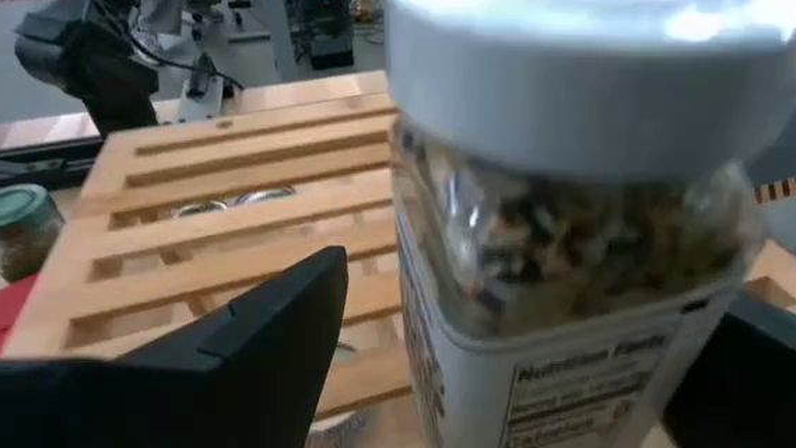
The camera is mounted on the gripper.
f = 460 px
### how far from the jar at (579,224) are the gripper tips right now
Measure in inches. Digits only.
2.5

